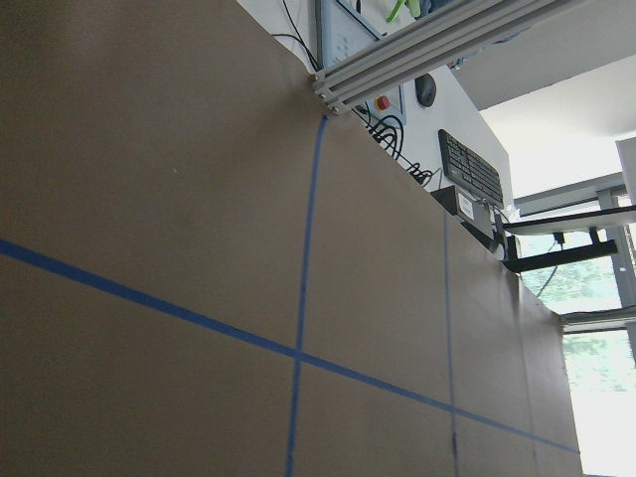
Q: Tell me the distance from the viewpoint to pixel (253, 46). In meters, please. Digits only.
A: 0.582
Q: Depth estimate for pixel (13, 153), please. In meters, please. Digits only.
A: 0.340
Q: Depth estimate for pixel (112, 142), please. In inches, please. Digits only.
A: 15.8
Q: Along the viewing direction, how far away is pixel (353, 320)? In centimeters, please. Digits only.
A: 60.7
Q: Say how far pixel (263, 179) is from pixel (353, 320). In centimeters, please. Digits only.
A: 21.9
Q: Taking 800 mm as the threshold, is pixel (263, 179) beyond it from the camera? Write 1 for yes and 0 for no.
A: 0
